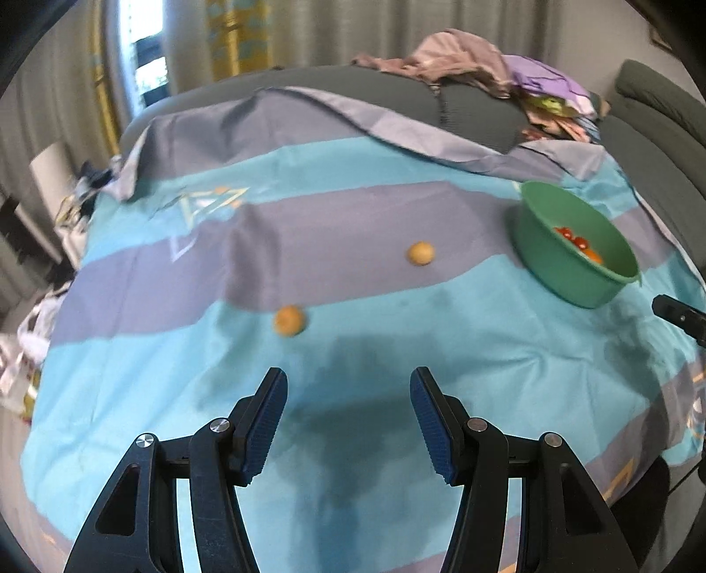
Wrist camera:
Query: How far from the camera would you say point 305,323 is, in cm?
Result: 24.4
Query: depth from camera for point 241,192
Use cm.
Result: 39.6
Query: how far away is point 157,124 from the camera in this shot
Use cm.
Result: 36.2
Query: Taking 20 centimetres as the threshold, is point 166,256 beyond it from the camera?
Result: Yes.
